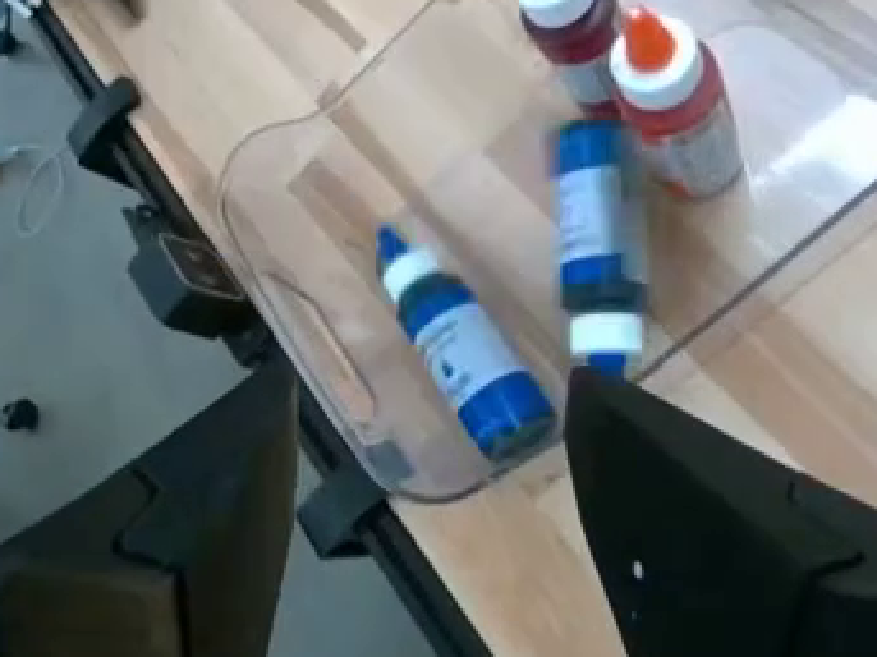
(1) Treating the image as a 2D array with row 0 at the bottom, is the blue food-colour bottle at 484,379 in a lower-numbered row than the white cap at 556,6?
Solution: yes
(2) Zoomed in at the top of this image and scrolling down, which of the white cap at 556,6 or the blue food-colour bottle at 484,379 comes into view first?
Solution: the white cap
